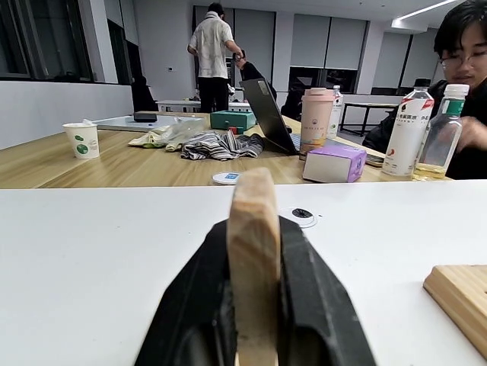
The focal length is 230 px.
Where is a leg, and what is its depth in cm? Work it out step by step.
Position in the image: (254, 222)
Endpoints: (229, 267), (280, 266)
Size in the image = sqrt((280 - 229)^2 + (267 - 266)^2) = 51 px
Physical size: about 1.4 cm
Distance = focal length * physical size / size in the image = 230 * 1.4 / 51 = 6.3 cm
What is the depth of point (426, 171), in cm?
43.9
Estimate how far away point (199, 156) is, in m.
0.520
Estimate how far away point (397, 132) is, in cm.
44.5
